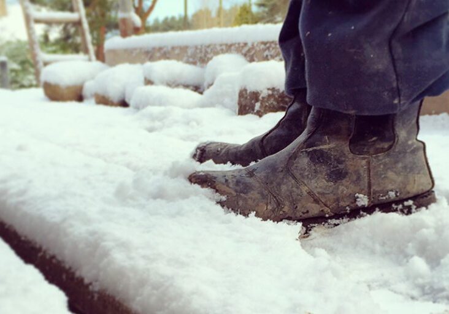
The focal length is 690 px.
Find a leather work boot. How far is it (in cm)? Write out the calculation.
Position in the image: (334, 170)
Endpoints: (191, 181), (424, 154)
Apparent span = sqrt((424 - 191)^2 + (181 - 154)^2) = 235 px
Real span: about 26.9 cm
Distance from the camera = focal length * real span / apparent span = 690 * 26.9 / 235 = 79.0 cm
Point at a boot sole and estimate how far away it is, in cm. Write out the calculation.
Position in the image: (370, 210)
Endpoints: (303, 226), (435, 198)
Apparent span = sqrt((435 - 303)^2 + (226 - 198)^2) = 135 px
Real span: about 15.6 cm
Distance from the camera = focal length * real span / apparent span = 690 * 15.6 / 135 = 79.7 cm
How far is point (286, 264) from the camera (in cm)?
70.4
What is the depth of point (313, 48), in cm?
79.1
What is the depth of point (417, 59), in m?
0.78
